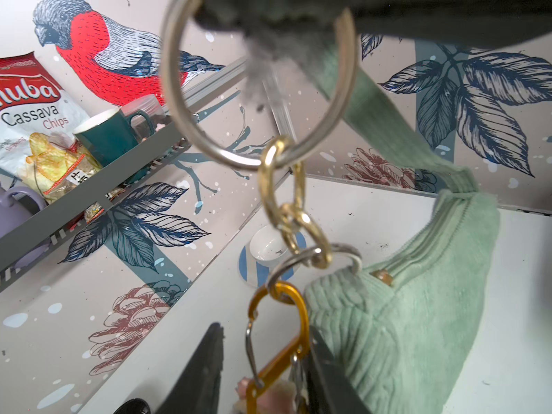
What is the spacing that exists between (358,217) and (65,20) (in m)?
0.78

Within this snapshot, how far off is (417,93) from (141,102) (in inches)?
24.13

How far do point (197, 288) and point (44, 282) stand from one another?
1.126 ft

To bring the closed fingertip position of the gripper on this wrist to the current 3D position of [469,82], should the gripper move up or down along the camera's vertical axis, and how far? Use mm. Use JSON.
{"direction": "up", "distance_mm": 289}

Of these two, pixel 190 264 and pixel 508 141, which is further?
pixel 190 264

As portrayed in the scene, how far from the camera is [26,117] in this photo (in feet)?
1.13

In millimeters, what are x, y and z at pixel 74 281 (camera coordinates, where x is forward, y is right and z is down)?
(524, -474, 164)

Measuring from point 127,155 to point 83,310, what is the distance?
41.0cm

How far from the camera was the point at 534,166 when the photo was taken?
0.53 meters

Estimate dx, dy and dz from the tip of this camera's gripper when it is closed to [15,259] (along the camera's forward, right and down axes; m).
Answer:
(0.227, -0.379, 0.024)

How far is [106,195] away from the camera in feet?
1.29

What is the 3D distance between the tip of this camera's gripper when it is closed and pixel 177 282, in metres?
0.70

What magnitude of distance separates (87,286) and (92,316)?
0.08 metres

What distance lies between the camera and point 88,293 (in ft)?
1.80

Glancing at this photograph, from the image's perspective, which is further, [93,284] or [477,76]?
[93,284]

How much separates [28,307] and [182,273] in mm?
341

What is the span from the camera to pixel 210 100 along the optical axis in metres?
0.69

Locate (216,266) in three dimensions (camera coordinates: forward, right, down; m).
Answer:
(0.717, -0.187, 0.171)

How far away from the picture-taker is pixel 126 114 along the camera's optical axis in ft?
1.33

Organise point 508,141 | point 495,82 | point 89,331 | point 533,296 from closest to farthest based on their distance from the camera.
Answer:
1. point 533,296
2. point 495,82
3. point 508,141
4. point 89,331

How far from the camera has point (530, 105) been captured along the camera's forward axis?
46.7cm

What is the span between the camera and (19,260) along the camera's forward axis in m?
0.33

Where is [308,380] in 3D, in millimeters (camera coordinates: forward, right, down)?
(90, 12, 61)

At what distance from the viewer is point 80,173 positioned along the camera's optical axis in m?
0.36

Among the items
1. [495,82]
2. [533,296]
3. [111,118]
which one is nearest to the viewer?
[111,118]

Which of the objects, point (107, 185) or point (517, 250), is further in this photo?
point (517, 250)

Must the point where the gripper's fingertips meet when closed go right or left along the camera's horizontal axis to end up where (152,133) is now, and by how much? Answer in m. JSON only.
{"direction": "left", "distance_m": 0.227}
